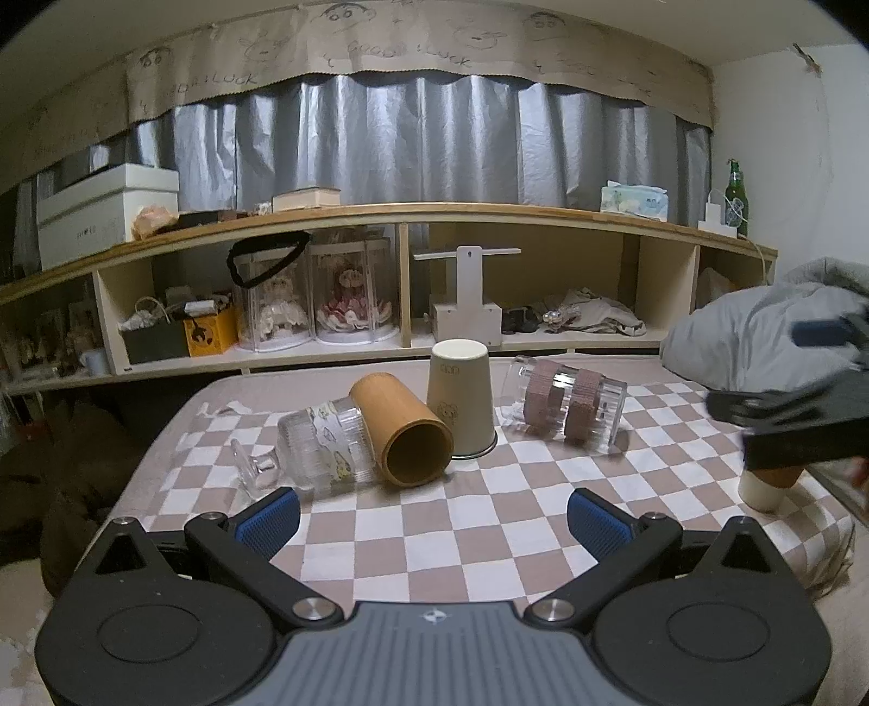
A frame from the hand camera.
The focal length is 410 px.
Quick one: is the tan cardboard tube seen at (390, 408) under 81 mm wide?
A: Yes
B: No
A
When you look at this picture and think about how far things are from the camera, which would you say is nearer, the tan cardboard tube seen at (390, 408) or the checkered cloth?
A: the checkered cloth
B: the tan cardboard tube
A
